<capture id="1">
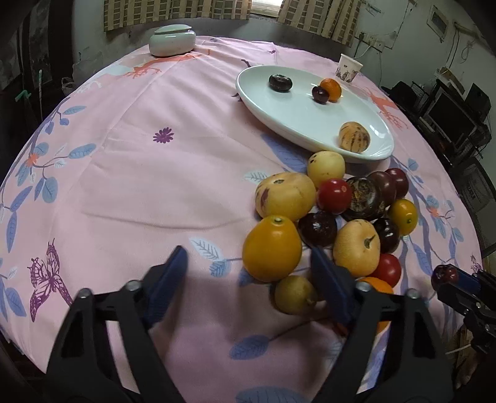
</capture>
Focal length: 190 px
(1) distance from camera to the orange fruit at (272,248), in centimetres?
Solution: Roughly 10.2 centimeters
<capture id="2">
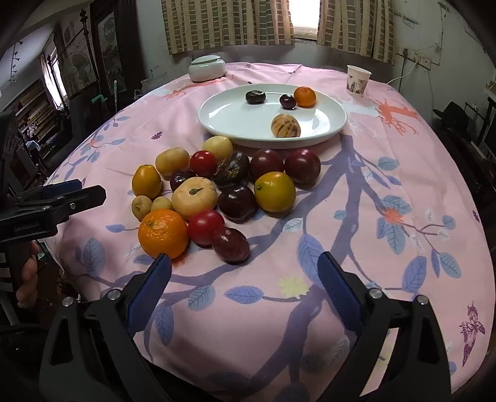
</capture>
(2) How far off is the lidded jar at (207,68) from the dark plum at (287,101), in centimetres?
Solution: Roughly 40.1 centimeters
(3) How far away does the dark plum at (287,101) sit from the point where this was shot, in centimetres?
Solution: Roughly 31.9 centimeters
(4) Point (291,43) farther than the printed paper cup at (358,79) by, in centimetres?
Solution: Roughly 47.3 centimeters
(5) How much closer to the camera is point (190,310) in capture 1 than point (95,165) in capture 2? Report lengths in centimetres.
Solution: 18.5 centimeters
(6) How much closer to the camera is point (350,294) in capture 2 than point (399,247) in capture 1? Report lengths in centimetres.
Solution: 8.2 centimeters
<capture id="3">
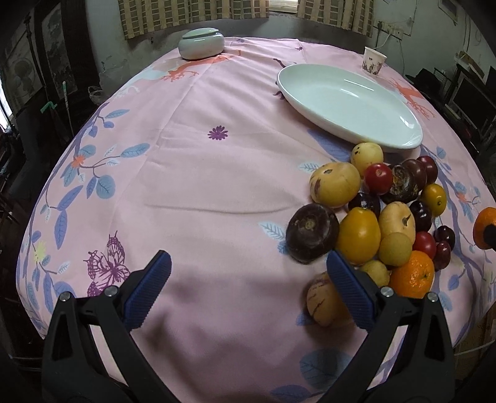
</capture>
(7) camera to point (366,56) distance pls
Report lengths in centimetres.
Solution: Roughly 35.7 centimeters
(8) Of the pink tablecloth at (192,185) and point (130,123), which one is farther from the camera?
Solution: Point (130,123)
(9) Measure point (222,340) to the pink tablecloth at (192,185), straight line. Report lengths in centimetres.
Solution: Roughly 13.5 centimeters
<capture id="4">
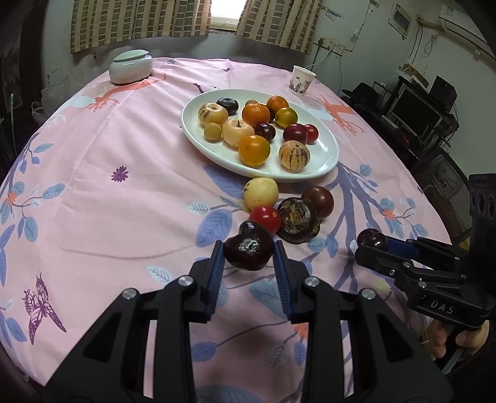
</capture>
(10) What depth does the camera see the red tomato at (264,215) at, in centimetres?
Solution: Roughly 16.8 centimeters
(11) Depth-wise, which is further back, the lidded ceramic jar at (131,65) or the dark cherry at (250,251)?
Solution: The lidded ceramic jar
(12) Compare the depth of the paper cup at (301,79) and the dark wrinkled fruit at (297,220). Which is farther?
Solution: The paper cup
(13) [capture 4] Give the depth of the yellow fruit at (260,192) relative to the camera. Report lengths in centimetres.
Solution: Roughly 18.6 centimeters
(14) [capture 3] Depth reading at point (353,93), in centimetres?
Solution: Roughly 28.9 centimeters
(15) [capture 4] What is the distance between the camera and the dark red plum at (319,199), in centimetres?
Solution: Roughly 19.5 centimeters
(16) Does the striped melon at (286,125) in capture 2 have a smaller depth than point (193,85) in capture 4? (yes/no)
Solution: Yes
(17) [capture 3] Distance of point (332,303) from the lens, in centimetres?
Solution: Roughly 9.2 centimeters
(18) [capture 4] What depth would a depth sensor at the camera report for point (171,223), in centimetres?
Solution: Roughly 17.4 centimeters
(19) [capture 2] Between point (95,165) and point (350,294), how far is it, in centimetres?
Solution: Roughly 42.3 centimeters
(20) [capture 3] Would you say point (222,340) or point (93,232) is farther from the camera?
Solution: Point (93,232)
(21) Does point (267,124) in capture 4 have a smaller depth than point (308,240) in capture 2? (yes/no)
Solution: No
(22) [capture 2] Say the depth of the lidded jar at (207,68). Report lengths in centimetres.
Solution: Roughly 52.9 centimeters
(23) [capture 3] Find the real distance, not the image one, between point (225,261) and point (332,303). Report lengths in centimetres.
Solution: Roughly 8.1 centimeters
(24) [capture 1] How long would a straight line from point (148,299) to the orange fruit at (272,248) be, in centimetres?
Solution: Roughly 6.9 centimeters
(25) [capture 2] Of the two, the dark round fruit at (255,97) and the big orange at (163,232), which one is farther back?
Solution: The dark round fruit
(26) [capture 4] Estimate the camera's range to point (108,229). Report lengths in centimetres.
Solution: Roughly 15.1 centimeters
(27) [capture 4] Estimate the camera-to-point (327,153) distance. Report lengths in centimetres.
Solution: Roughly 28.8 centimeters
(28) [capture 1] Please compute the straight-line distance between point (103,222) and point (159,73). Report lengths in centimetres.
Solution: Roughly 32.2 centimeters
